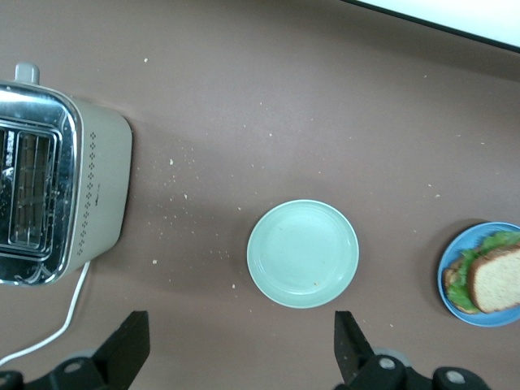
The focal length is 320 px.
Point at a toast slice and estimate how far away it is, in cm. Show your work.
Pixel: (493, 274)
Edge pixels: (493, 250), (493, 311)
Size in pixels = 311 − 250 = 61 px
True size ≈ 11.0 cm
Distance from the camera = focal length × true size / size in pixels = 320 × 11.0 / 61 = 57.7 cm
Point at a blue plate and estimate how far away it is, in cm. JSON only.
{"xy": [474, 236], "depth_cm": 57.3}
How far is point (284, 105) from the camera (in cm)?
54.5
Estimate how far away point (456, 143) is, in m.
0.56
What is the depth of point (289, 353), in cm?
60.1
